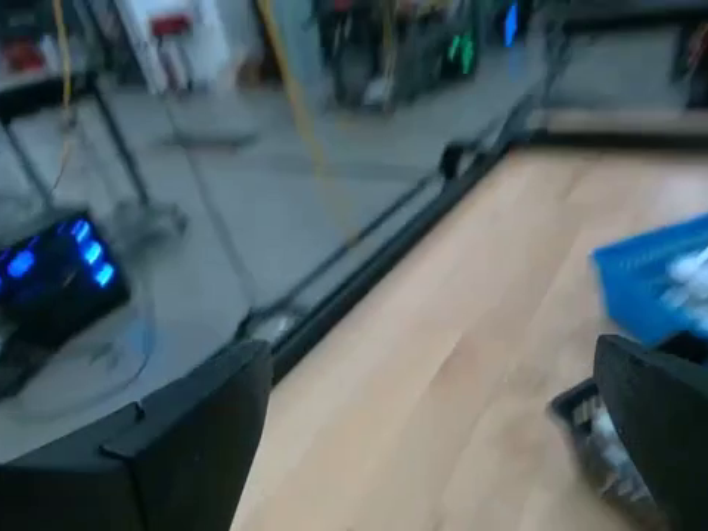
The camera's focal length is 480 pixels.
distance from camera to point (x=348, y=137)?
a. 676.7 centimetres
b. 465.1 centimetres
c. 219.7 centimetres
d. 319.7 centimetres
d.
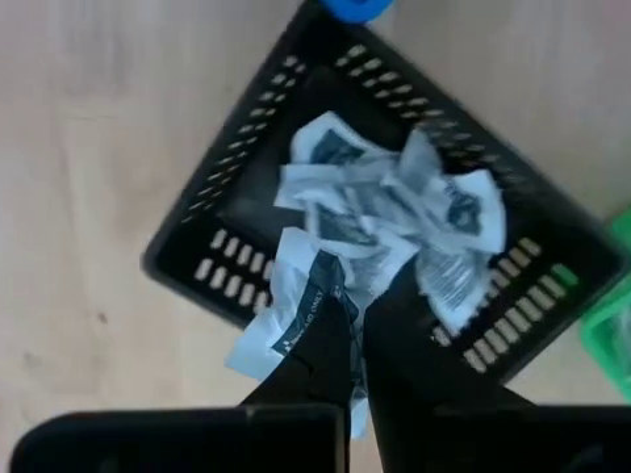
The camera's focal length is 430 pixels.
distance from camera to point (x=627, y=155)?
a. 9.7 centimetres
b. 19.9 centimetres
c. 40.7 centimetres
b.
